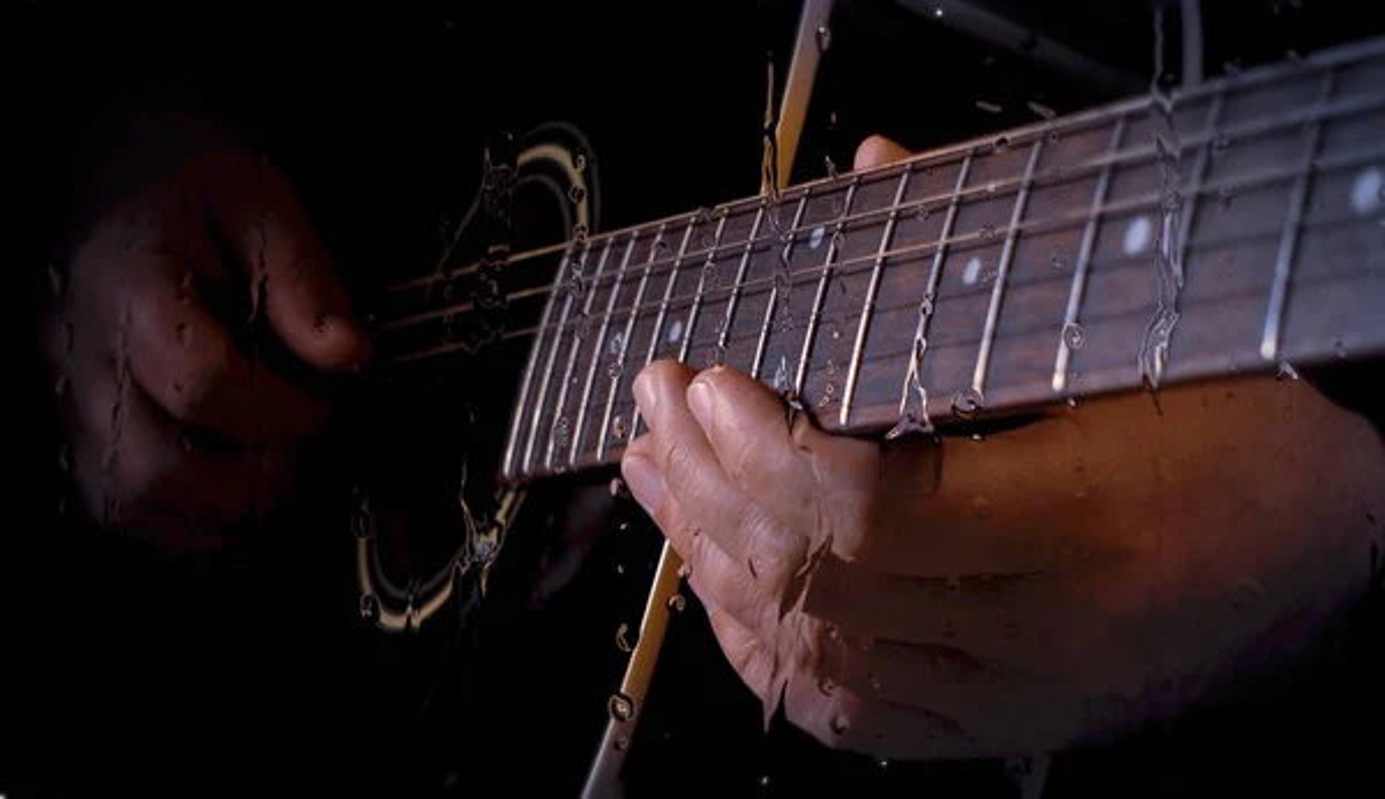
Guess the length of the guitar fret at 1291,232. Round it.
About 2 inches.

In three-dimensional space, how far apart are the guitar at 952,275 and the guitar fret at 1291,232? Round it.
About 3 inches.

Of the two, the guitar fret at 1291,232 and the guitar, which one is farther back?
The guitar.

